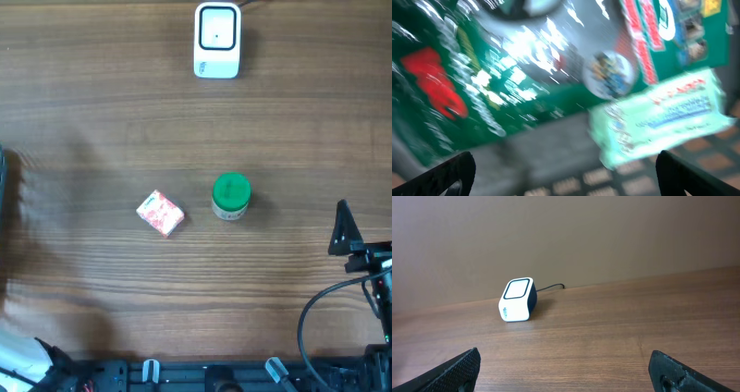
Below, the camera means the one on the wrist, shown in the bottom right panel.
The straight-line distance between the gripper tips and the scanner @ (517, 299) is 42.0 cm.
